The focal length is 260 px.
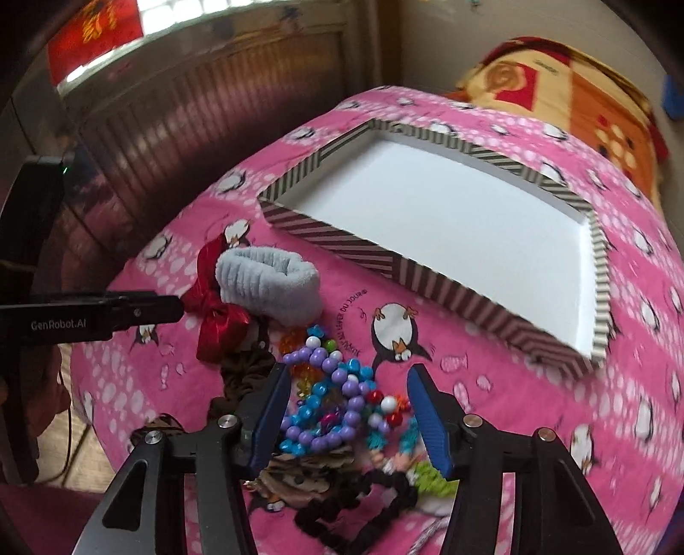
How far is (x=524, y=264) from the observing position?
0.205 m

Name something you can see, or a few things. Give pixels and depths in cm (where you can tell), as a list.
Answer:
- black scrunchie (355, 507): 10.8 cm
- pale blue fluffy band (269, 281)
- striped tray (337, 243): 21.0 cm
- brown scrunchie (244, 367): 16.9 cm
- green tuft (432, 479): 12.6 cm
- purple bead bracelet (324, 401)

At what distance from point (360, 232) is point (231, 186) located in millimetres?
200

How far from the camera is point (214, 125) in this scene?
1.195ft

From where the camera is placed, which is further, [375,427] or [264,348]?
[264,348]

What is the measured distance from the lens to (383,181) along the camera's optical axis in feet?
0.905

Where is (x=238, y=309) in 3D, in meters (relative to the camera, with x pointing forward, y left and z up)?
(0.175, 0.074, -0.005)

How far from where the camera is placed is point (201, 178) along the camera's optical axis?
16.36 inches

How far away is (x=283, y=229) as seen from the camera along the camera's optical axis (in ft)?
0.813

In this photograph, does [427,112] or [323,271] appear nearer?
[323,271]

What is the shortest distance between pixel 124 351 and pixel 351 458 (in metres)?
0.242

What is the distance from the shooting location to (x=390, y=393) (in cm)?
16.5

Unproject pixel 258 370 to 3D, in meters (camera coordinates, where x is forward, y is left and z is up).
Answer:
(0.164, 0.057, -0.045)

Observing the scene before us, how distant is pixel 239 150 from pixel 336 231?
42.2 centimetres

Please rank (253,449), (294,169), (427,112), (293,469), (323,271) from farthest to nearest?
(427,112) > (294,169) > (323,271) > (293,469) > (253,449)

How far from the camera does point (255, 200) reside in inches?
11.13

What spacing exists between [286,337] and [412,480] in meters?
0.130

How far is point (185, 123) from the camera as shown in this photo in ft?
1.031
